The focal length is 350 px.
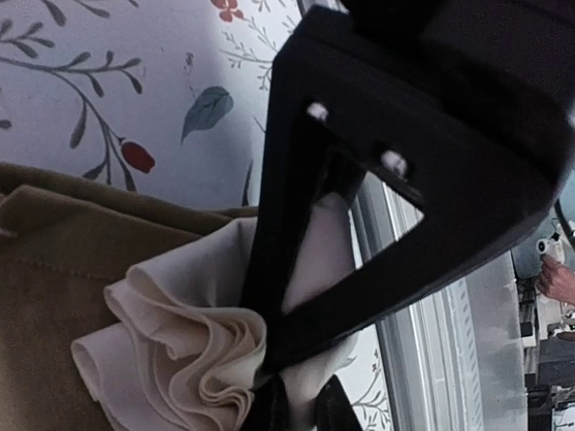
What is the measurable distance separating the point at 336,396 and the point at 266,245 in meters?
0.041

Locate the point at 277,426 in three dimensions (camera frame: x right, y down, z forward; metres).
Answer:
(-0.003, 0.048, 0.070)

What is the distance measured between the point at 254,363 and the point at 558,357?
9.551 feet

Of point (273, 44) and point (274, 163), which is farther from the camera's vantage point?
point (273, 44)

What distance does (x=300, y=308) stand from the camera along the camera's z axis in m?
0.077

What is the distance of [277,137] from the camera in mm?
72

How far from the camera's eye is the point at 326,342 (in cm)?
7.3

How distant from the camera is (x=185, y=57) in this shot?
0.109 meters

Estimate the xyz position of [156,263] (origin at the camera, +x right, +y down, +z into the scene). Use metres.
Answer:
(-0.026, 0.010, 0.067)

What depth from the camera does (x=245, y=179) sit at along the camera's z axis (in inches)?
4.64

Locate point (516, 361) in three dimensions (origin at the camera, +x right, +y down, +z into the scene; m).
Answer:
(0.388, 0.252, 0.477)

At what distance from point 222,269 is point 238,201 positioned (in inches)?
1.46

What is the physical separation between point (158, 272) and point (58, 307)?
2.2cm

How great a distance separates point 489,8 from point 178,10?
0.114 metres

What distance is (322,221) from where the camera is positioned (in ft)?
0.266

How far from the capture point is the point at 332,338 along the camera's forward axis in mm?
71

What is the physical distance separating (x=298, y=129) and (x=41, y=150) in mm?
61

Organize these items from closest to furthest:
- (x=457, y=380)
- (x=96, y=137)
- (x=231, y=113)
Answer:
(x=96, y=137)
(x=231, y=113)
(x=457, y=380)

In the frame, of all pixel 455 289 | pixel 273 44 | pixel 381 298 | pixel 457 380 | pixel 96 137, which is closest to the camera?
pixel 381 298

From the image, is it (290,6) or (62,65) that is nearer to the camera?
(62,65)

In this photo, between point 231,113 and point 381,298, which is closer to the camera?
point 381,298

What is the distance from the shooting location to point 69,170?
74mm

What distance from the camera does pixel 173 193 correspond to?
96 millimetres
